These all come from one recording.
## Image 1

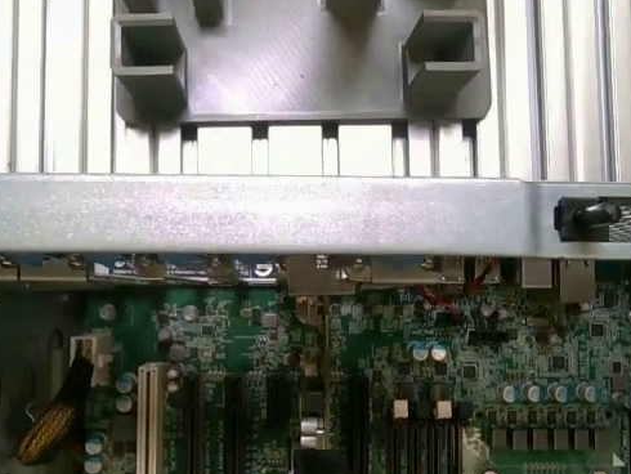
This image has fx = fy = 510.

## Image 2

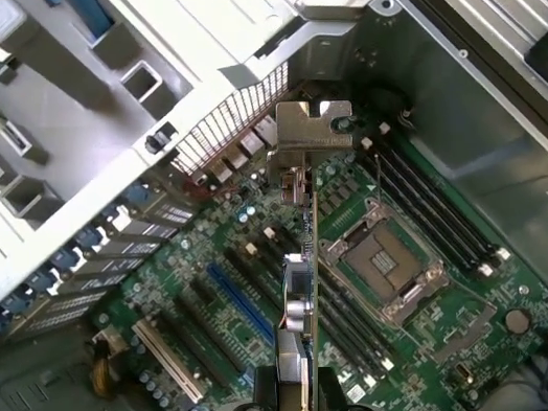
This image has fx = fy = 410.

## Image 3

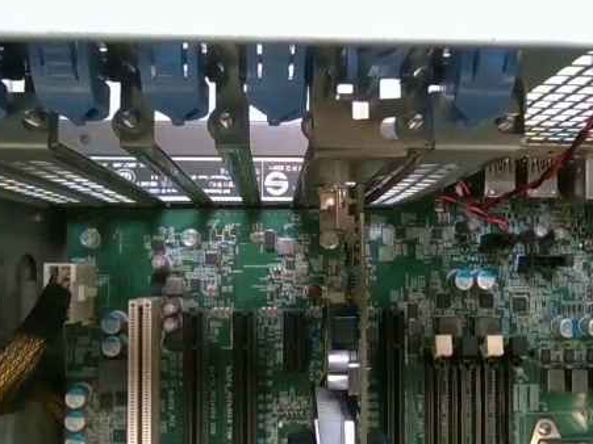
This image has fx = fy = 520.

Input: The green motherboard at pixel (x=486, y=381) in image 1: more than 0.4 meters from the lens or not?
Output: no
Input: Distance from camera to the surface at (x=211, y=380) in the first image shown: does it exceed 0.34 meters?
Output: no
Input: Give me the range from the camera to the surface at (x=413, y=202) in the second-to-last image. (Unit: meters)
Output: 0.366
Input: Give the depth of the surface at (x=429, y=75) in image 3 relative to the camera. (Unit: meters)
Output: 0.111
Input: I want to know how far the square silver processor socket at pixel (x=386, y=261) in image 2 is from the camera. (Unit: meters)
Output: 0.362
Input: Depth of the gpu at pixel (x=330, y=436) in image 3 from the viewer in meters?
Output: 0.119
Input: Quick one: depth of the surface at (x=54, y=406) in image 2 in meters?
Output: 0.261
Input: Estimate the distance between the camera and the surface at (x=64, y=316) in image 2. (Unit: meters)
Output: 0.317
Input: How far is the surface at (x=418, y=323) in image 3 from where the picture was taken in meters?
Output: 0.218
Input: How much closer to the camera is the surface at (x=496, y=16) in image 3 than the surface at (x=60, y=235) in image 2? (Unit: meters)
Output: 0.148
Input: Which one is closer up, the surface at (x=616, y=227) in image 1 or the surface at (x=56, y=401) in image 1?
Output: surface at (x=616, y=227) in image 1
